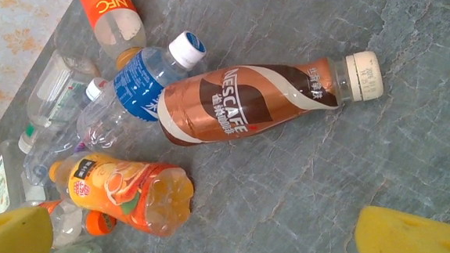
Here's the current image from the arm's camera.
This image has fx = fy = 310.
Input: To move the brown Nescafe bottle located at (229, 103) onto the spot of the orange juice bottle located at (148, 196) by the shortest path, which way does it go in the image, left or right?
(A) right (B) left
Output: (B) left
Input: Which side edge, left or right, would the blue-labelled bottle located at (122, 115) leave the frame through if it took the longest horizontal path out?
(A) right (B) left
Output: (A) right
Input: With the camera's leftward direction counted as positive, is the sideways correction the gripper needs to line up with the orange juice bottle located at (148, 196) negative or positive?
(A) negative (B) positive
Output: (B) positive
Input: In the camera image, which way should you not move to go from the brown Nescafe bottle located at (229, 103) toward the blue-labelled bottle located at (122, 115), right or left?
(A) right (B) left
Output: (A) right
